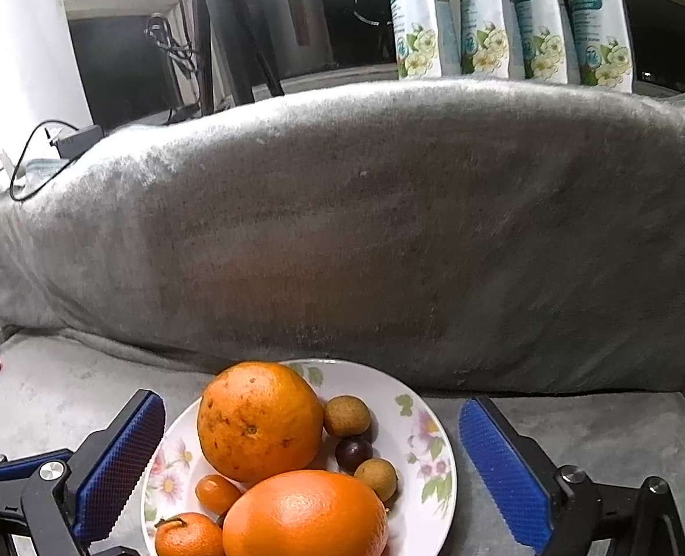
From where the picture was taken, the grey cushion backrest located at (366,229) is about 7.4 in away.
The tripod located at (214,14) sits 9.2 in from the camera.
In the comparison between the mandarin located at (189,545) and the dark grape located at (352,452), the closer to the camera is the mandarin.
The surface at (260,542) has a depth from the camera of 4.4 in.
The kumquat located at (217,495) has a depth from the camera of 6.6 in.
Of the floral plate located at (430,451) and the surface at (321,271), the more distant from the viewpoint is the surface at (321,271).
Seen from the camera, the surface at (499,362) lies at a depth of 8.4 in.
The surface at (495,348) sits 8.2 in from the camera.
